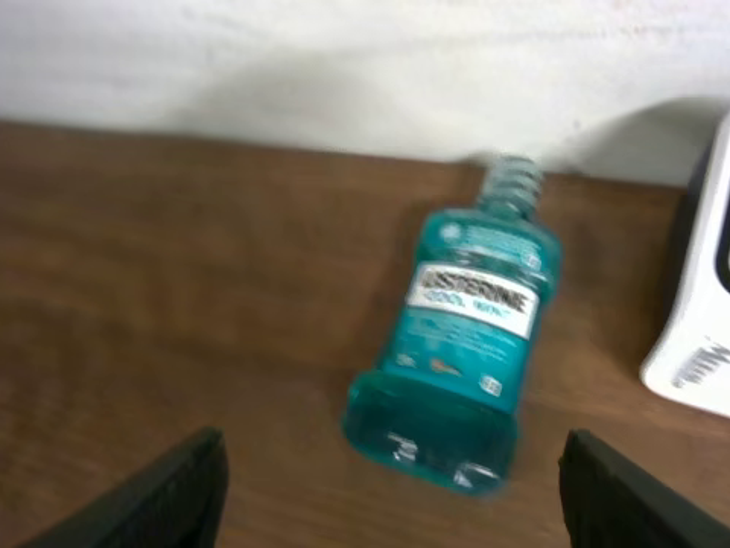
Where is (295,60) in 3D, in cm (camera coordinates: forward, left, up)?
(29.9, 4.1, 12.9)

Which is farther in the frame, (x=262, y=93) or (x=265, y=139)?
(x=265, y=139)

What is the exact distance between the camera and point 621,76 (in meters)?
0.25

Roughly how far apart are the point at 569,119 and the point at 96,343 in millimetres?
308

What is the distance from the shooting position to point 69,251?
342 mm

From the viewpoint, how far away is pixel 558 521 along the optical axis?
213 millimetres

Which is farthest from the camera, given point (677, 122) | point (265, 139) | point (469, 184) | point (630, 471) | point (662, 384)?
point (265, 139)

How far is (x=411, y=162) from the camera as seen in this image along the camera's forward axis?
33.3 centimetres

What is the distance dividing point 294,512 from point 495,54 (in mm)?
252

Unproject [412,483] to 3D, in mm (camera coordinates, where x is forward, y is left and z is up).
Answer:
(232, -23, -99)

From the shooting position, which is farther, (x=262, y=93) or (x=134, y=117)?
(x=134, y=117)

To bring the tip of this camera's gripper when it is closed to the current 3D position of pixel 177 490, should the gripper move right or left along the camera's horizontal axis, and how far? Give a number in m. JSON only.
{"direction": "left", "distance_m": 0.033}

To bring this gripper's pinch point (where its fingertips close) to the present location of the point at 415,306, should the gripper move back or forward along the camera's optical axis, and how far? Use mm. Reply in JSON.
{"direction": "forward", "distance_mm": 144}

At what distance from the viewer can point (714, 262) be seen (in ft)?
0.62

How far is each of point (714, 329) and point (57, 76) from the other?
443 mm

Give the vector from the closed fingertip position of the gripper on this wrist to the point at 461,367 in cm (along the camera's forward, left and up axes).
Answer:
(12.2, -3.8, -0.7)

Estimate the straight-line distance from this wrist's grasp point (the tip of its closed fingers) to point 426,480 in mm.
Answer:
152

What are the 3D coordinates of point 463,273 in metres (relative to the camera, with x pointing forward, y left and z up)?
(0.239, -0.048, 0.000)

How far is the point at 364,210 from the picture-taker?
1.047ft

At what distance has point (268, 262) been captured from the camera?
0.31m

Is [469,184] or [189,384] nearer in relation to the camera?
[189,384]

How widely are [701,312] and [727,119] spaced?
8.7 cm

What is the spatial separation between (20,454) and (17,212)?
185mm

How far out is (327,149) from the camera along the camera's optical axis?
0.35m

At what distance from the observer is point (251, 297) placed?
0.30 metres

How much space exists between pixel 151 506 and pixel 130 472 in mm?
221

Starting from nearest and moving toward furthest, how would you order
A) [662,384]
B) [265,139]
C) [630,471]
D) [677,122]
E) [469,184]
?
[630,471] < [662,384] < [677,122] < [469,184] < [265,139]
